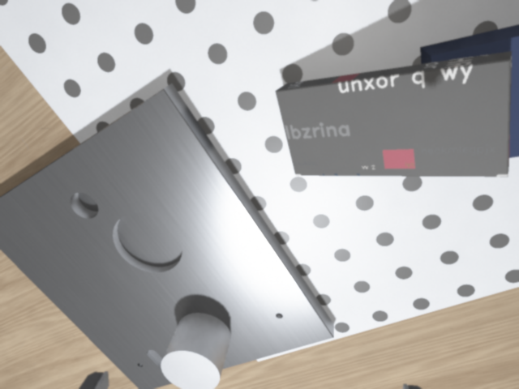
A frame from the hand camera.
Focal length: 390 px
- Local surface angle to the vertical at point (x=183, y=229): 90 deg
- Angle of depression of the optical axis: 60 deg
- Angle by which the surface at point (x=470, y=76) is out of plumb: 69 deg
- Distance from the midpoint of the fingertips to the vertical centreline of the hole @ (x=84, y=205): 13 centimetres
